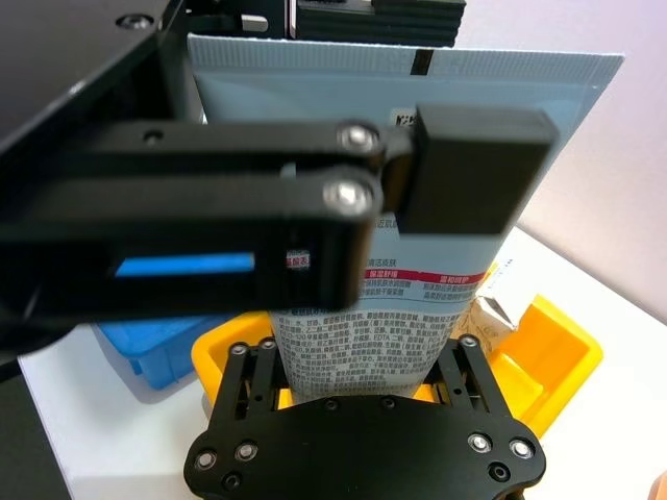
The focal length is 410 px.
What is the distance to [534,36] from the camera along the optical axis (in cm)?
40.9

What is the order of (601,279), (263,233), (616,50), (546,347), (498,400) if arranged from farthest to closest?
(601,279)
(616,50)
(546,347)
(498,400)
(263,233)

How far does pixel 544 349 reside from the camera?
33.0 cm

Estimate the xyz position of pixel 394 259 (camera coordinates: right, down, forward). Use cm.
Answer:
(1.4, 0.2, 9.6)

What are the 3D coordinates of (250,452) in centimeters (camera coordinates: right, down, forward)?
(-2.2, 5.3, 10.5)

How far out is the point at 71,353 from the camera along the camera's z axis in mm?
320

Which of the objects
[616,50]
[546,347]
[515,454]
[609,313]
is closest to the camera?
[515,454]

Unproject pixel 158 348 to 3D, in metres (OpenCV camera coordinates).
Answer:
(-0.113, 0.064, 0.262)

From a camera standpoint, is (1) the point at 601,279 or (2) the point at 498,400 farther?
(1) the point at 601,279

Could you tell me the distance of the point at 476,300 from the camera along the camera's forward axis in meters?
0.272

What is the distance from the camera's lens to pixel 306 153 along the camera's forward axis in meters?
0.071

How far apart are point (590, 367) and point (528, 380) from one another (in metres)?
0.068

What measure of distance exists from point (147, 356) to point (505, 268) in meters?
0.252

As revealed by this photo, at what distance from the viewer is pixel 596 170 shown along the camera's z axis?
41.8 centimetres

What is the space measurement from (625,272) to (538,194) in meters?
0.124

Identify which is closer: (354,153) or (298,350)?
(354,153)

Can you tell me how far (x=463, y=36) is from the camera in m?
0.462

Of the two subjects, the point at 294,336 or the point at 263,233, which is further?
the point at 294,336

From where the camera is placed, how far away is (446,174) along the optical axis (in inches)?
2.98

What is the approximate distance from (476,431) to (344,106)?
0.092m

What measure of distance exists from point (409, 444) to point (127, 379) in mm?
275

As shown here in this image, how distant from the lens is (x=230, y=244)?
2.70 inches

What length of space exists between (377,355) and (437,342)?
1.9 cm
